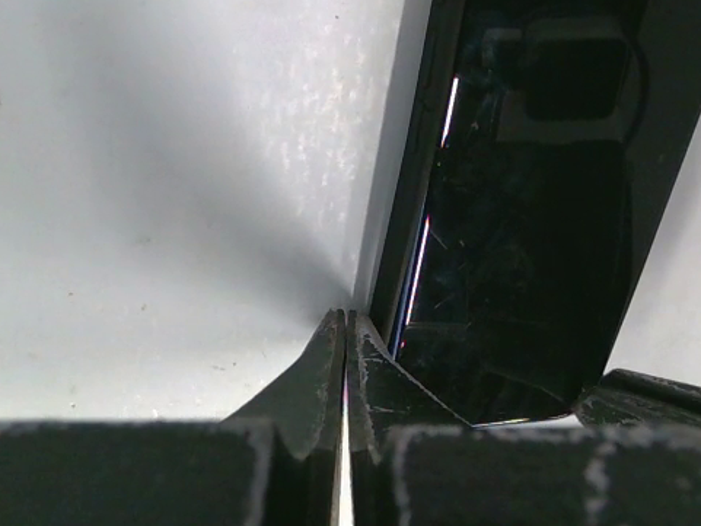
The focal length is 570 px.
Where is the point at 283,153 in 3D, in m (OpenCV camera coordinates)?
(-0.015, -0.024, 0.124)

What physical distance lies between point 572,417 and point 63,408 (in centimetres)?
14.3

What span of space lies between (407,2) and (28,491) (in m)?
0.113

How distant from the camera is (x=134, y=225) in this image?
0.121m

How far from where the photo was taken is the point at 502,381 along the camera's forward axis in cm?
15.7

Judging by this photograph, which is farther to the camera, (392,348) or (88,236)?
(392,348)

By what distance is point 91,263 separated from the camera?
121 millimetres

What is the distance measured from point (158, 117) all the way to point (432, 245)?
0.066 m

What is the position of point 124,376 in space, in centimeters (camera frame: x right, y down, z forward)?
(-5.5, 2.7, 13.7)

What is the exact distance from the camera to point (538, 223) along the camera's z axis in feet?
0.457

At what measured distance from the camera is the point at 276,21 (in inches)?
4.36

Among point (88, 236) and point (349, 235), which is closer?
point (88, 236)

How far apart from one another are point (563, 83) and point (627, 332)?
10.5 cm

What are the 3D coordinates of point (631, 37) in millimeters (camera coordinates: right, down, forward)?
(64, -52, 128)

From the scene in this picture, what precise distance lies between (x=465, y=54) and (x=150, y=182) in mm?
71

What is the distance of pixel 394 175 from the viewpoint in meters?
0.136

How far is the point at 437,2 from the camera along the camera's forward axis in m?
0.118

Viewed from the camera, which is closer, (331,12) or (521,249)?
(331,12)

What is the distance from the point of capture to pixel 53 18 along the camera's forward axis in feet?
0.323

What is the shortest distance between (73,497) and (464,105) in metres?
0.110

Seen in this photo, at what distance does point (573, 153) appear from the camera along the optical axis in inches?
5.30
